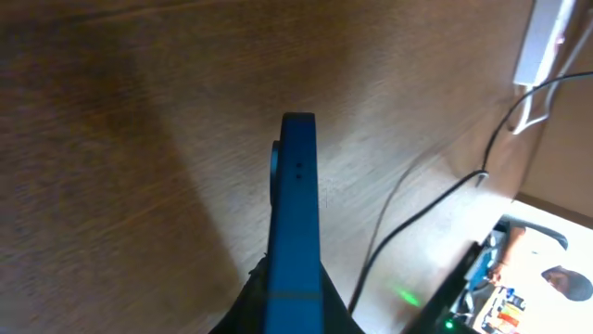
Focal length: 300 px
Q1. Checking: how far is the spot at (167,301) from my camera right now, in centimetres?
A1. Somewhere near 13.0 cm.

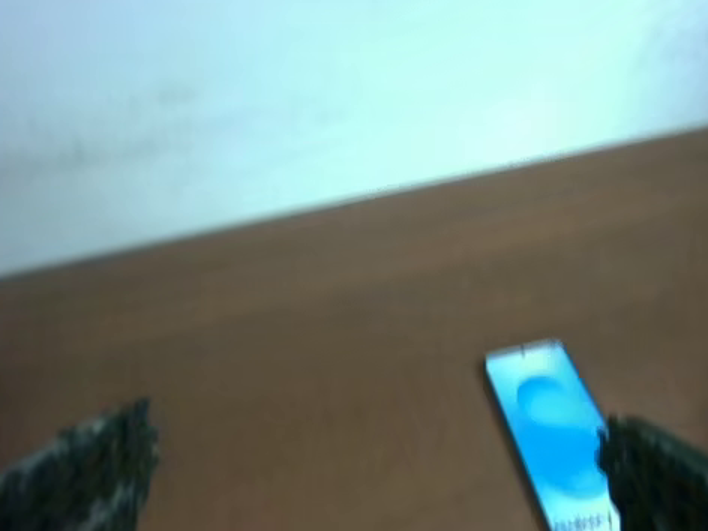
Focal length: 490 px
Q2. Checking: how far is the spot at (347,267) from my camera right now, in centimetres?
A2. Somewhere near 53.4 cm.

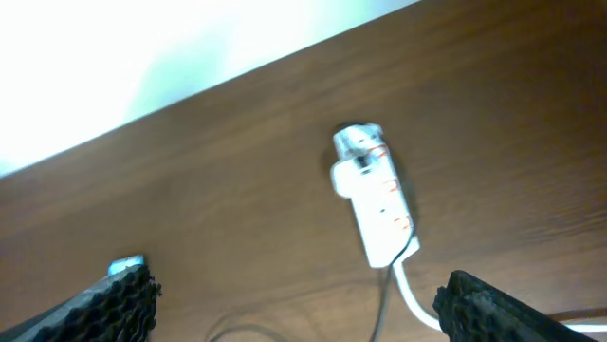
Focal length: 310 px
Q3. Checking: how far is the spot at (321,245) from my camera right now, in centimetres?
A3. Somewhere near 46.5 cm.

